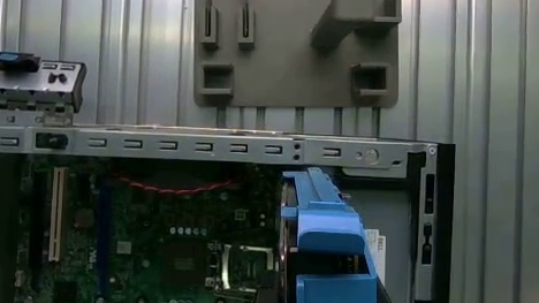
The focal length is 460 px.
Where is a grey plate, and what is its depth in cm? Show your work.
Pixel: (294, 2)
Endpoints: (195, 0), (401, 0)
Apparent size = 401 − 195 = 206 px
Physical size ≈ 20.2 cm
Distance = focal length × physical size / apparent size = 460 × 20.2 / 206 = 45.1 cm
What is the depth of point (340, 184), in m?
0.310
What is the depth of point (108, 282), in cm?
43.0
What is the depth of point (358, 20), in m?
0.327
